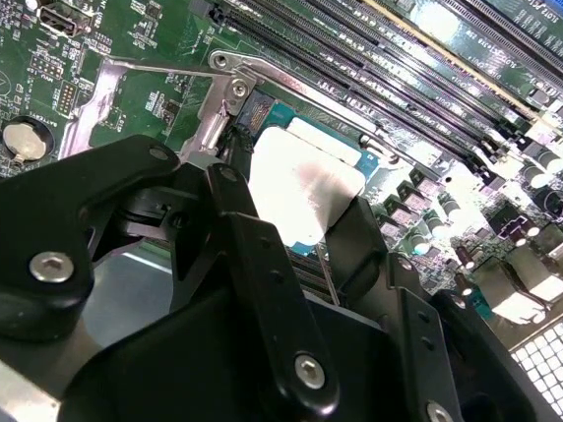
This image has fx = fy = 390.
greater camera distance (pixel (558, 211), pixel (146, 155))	pixel (558, 211)
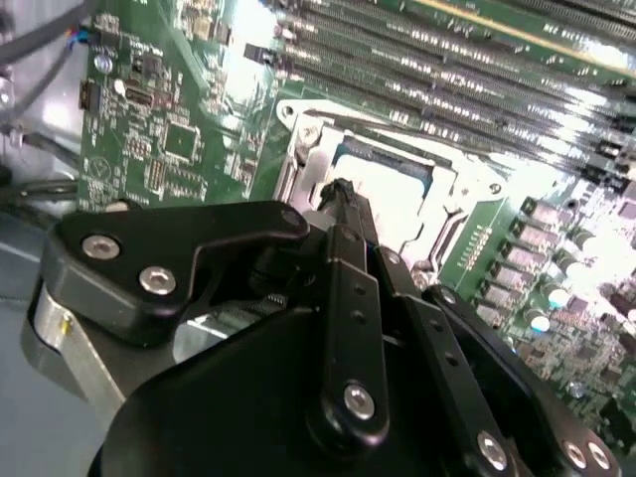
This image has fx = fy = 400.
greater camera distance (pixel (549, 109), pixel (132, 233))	pixel (549, 109)
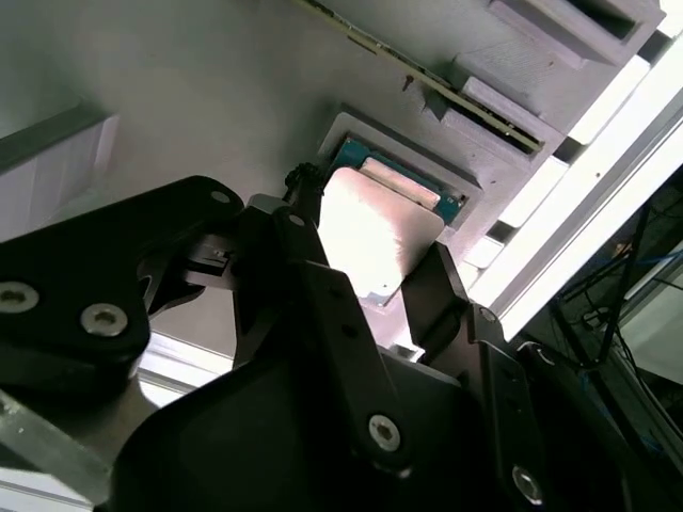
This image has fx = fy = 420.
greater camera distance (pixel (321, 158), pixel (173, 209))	pixel (321, 158)
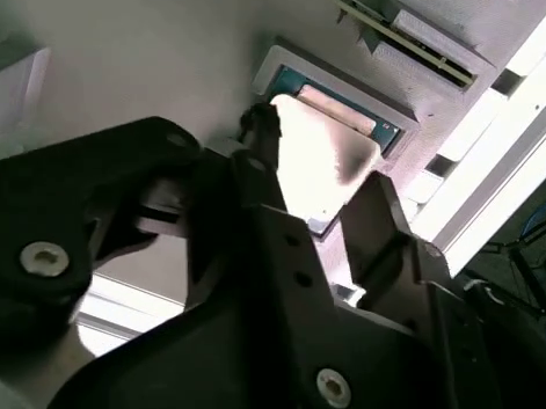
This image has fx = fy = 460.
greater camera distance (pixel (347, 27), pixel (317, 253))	pixel (347, 27)
